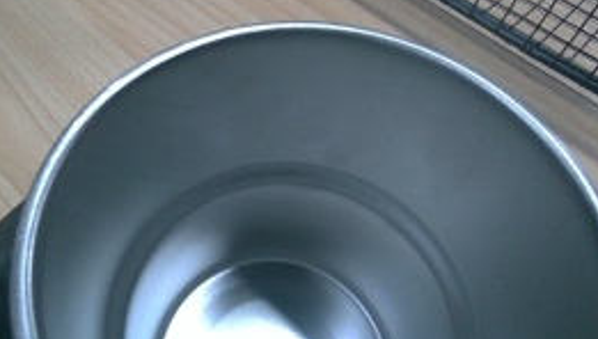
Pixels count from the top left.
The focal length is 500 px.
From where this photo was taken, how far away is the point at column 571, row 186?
76 millimeters.
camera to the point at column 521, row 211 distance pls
82 millimeters.
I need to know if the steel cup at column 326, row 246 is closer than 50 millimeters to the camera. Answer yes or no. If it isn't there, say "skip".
No.
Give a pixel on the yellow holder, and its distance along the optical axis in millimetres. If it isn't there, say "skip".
skip
